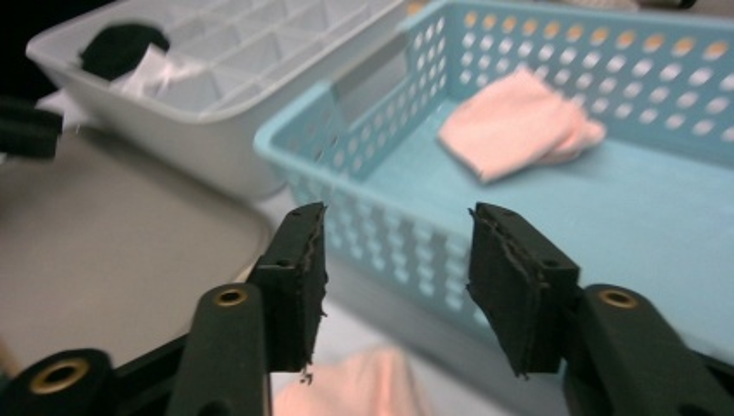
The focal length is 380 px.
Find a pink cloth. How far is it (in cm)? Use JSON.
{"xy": [516, 127], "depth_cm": 26.0}
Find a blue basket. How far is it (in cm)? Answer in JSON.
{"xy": [630, 207], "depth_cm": 23.0}
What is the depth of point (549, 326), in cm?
7.2
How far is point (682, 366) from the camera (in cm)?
5.2
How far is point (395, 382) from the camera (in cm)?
18.2
